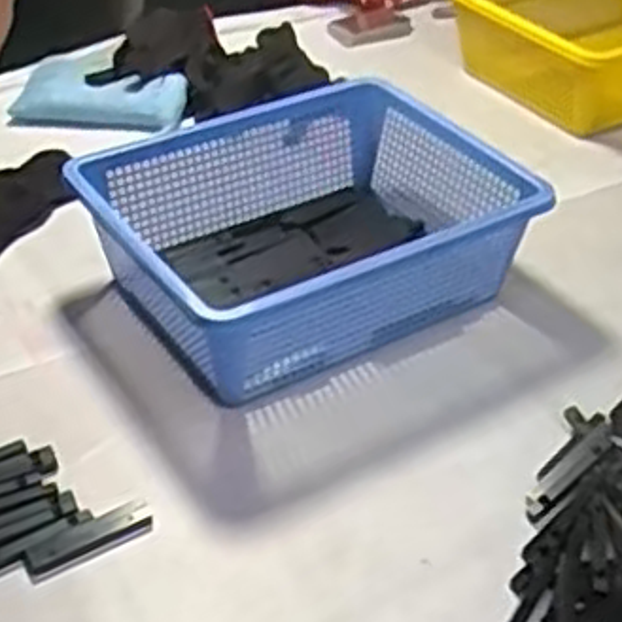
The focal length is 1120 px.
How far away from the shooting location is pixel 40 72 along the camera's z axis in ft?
4.007

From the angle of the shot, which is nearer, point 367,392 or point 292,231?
point 367,392

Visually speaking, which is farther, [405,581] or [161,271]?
[161,271]

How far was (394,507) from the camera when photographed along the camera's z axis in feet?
2.389

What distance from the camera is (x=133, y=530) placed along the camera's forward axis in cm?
70.5

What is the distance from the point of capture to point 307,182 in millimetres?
1017

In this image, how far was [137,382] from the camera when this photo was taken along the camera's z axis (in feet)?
2.692

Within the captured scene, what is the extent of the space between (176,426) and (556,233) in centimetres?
39.6

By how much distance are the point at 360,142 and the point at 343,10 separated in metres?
0.499

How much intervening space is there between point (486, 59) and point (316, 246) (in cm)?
52.2

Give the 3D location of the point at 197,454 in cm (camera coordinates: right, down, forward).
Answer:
(-7.6, 9.6, 75.9)

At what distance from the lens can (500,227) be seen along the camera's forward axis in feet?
2.723

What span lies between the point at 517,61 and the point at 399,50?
5.57 inches

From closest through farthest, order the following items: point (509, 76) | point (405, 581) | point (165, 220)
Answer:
point (405, 581) → point (165, 220) → point (509, 76)

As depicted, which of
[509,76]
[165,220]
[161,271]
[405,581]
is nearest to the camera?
[405,581]

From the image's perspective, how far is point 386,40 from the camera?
54.20 inches

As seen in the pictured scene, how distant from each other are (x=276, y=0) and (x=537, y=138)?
0.459 meters

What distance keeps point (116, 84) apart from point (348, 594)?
0.684m

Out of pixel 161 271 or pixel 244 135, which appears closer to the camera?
pixel 161 271

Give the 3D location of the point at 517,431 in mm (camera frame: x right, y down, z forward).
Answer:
(142, 83, 783)

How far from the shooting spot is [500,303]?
0.906 metres

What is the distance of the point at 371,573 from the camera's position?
68.4 centimetres

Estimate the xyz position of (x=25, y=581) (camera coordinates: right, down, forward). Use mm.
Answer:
(-168, 158, 673)
